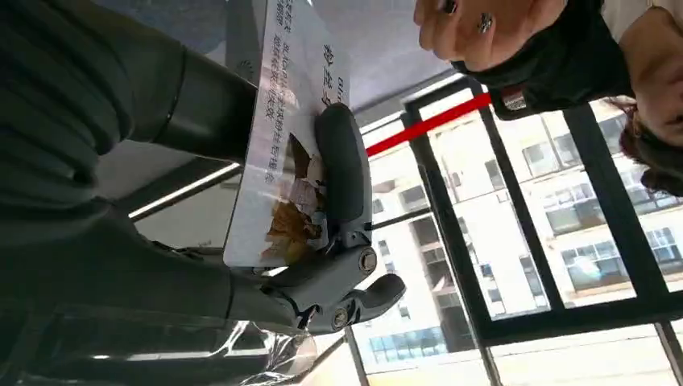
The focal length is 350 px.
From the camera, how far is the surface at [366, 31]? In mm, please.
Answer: 2142 mm
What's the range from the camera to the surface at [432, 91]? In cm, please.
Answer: 355.9 cm
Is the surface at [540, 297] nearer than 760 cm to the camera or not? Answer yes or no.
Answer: Yes
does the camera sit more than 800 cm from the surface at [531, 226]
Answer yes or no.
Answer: No
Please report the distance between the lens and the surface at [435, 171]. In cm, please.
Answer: 355.8 cm
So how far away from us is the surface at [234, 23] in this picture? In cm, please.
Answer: 133.2 cm
